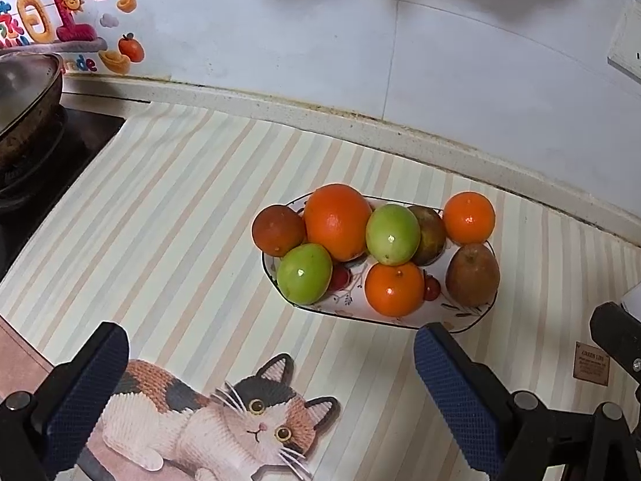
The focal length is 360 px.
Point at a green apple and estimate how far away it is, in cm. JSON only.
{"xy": [394, 232], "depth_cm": 32.5}
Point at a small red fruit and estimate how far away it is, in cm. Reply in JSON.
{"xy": [129, 45], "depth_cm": 56.1}
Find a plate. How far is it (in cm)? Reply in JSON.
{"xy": [346, 303], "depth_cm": 37.8}
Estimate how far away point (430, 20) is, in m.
0.335
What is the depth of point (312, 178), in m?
0.498
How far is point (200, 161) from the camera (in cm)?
53.7
